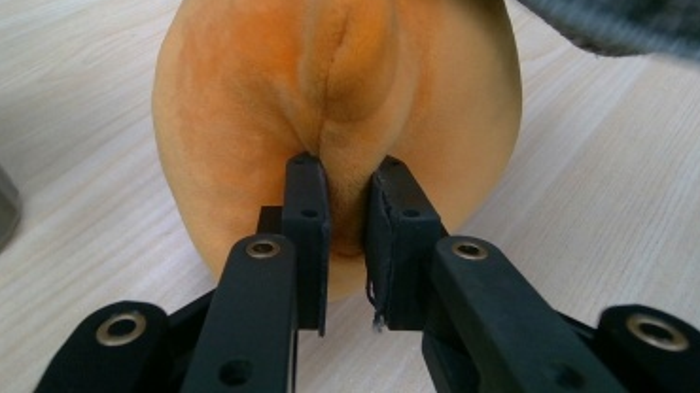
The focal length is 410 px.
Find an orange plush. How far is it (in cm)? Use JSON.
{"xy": [337, 57], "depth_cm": 8.0}
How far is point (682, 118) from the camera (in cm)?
24.0
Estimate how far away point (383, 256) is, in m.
0.08
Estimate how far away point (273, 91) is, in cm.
8.8
